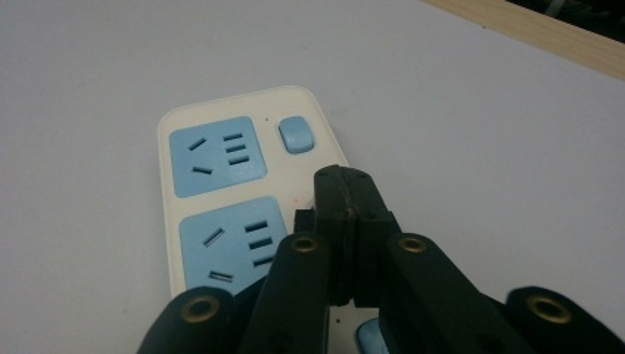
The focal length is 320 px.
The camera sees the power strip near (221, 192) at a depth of 12 centimetres.
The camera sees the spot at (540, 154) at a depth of 17 centimetres.
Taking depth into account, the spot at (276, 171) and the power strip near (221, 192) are 2 centimetres apart.
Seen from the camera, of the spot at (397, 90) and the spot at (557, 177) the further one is the spot at (397, 90).
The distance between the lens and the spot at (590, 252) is 14 centimetres.
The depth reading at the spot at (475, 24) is 24 centimetres.
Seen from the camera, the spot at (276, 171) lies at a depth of 12 centimetres.
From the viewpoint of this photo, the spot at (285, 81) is 20 centimetres away.
